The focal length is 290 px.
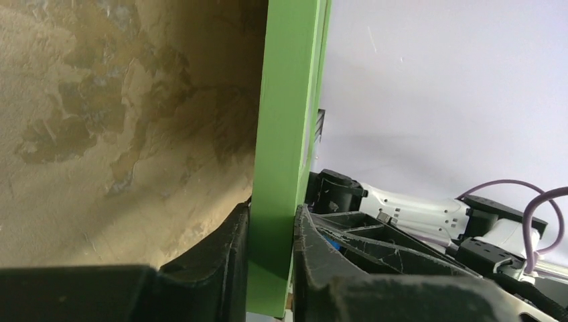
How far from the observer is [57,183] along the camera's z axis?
147 millimetres

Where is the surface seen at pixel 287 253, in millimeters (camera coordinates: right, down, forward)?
(0, 39, 126)

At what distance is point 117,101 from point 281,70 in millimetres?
112

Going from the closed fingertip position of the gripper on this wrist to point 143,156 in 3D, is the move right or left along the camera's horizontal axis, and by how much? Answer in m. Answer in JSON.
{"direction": "left", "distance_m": 0.093}

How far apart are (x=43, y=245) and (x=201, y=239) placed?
0.167 meters

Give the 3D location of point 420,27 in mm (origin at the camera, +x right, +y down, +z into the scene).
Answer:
(286, -294, 620)

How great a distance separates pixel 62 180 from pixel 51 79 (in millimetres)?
51

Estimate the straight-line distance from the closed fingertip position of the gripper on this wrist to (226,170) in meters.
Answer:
0.188

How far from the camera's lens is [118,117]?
0.568 ft

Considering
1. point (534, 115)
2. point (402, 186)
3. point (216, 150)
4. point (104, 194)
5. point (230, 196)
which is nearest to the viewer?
point (104, 194)

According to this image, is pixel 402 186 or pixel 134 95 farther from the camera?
pixel 402 186

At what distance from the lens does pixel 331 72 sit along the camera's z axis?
0.729 metres

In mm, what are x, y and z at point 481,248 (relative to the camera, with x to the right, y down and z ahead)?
(207, 91, 305)

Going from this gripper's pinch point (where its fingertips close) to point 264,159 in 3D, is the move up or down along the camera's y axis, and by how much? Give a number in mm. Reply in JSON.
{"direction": "up", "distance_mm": 26}

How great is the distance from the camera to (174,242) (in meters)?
0.260

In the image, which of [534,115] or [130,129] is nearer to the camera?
[130,129]

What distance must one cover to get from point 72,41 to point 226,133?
174 millimetres

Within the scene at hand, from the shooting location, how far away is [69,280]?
0.032 meters

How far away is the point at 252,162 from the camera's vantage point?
39.2 cm

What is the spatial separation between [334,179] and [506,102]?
44.8 cm

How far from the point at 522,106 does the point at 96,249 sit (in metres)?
0.790

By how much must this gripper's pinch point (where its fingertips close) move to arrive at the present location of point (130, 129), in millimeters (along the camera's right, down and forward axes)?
(-93, -46, 36)

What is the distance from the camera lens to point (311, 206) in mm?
526

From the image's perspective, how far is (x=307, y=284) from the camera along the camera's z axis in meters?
0.066

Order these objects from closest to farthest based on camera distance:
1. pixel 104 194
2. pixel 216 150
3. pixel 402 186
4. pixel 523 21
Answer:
pixel 104 194, pixel 216 150, pixel 523 21, pixel 402 186

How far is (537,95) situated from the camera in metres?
0.602
